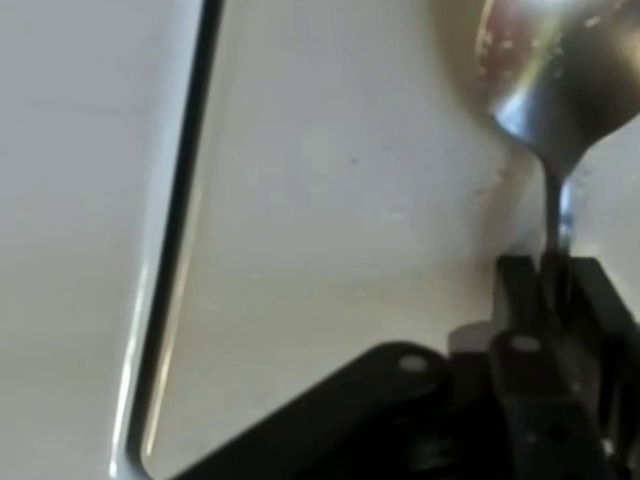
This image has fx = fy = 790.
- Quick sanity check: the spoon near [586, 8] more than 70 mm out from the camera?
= Yes.
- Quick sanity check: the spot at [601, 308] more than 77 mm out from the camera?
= Yes.
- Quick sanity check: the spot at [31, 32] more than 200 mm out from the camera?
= No.
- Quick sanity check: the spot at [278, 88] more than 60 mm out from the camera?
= Yes.
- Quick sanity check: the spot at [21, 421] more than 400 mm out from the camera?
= No.
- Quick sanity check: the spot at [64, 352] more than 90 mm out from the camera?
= Yes.
